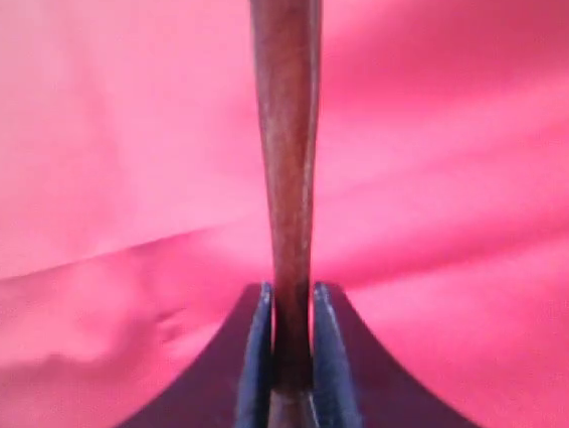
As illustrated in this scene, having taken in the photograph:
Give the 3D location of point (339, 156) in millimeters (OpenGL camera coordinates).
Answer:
(25, 26, -220)

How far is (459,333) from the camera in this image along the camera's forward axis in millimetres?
211

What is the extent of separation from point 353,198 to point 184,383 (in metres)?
0.15

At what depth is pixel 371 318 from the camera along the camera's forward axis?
8.81 inches

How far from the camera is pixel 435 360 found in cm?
21.5

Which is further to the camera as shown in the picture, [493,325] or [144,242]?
[144,242]

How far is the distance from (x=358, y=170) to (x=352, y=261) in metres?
0.04

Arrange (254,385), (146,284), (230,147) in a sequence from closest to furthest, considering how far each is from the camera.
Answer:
(254,385), (230,147), (146,284)

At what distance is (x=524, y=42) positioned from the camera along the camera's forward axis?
0.620 ft

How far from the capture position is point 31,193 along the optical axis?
0.28 meters

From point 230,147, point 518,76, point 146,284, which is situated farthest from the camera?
point 146,284

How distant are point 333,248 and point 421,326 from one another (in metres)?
0.05

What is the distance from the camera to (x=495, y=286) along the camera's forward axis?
20.4 cm

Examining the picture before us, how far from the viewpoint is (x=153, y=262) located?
0.26m

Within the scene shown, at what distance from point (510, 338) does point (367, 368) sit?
148 millimetres

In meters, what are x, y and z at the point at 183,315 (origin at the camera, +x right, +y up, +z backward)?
(-0.052, -0.052, -0.258)

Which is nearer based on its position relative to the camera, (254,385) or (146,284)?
(254,385)

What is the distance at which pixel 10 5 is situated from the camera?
0.27 meters

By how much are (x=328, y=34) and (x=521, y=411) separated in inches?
6.94

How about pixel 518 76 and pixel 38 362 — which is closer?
pixel 518 76

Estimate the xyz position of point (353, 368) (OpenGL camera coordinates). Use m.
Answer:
(0.011, -0.025, -0.081)

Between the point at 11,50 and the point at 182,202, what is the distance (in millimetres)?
134

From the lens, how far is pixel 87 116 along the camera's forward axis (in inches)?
10.39
